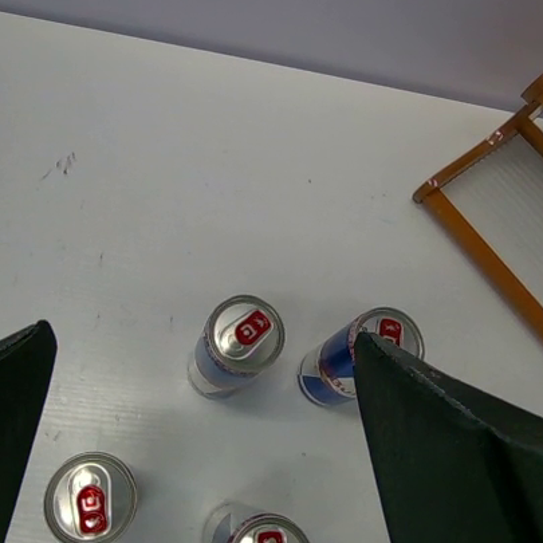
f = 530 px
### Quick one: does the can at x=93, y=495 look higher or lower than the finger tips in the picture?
Lower

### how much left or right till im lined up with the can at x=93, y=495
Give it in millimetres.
Left by 67 mm

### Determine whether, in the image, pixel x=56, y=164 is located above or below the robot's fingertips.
Above

